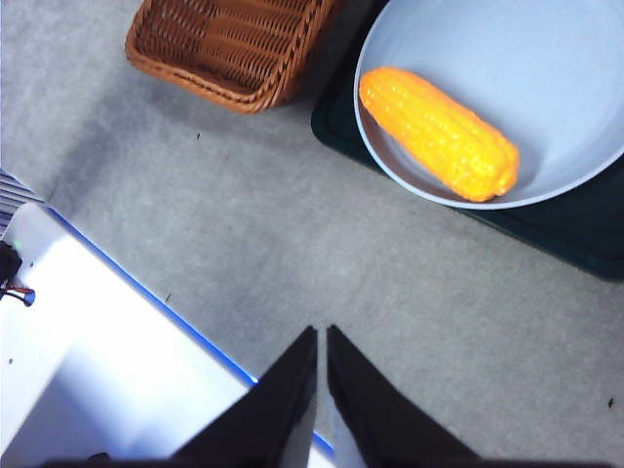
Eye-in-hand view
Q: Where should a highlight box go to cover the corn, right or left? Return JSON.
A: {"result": "right"}
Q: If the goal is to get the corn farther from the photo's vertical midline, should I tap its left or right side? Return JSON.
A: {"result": "left"}
